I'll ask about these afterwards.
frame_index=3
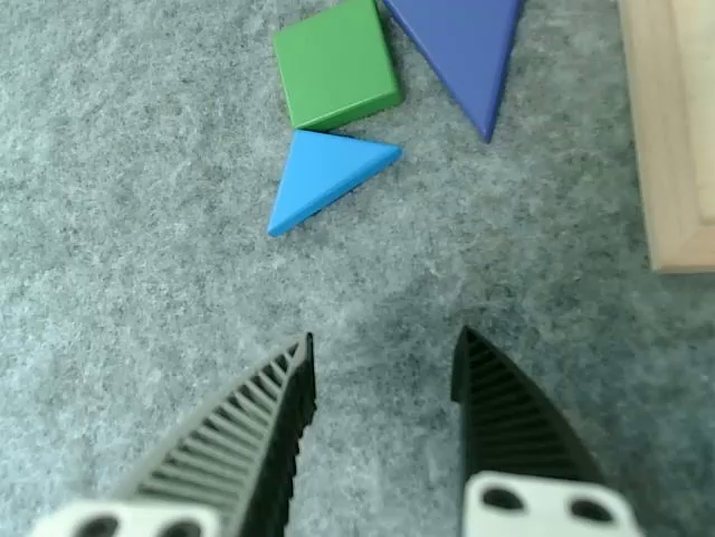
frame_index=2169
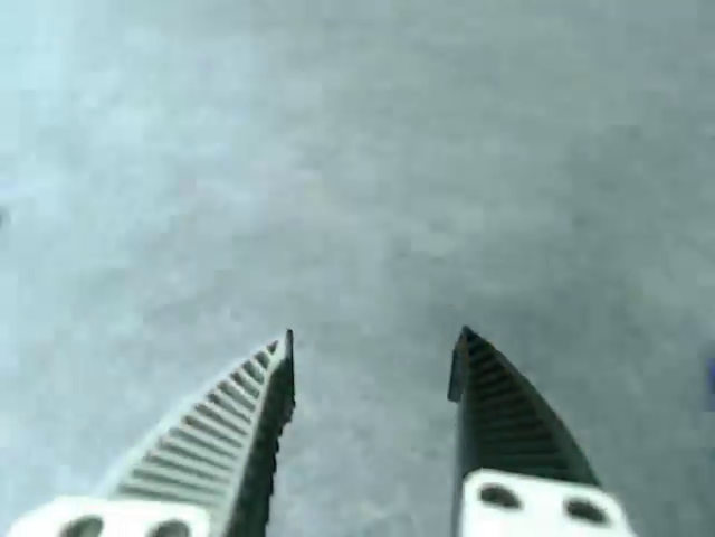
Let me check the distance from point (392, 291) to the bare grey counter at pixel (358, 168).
0.058 meters
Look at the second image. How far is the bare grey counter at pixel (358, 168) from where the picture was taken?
0.227 meters
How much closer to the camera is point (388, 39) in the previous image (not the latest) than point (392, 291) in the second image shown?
0.059 meters
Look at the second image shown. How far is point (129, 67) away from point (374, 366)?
0.179 meters
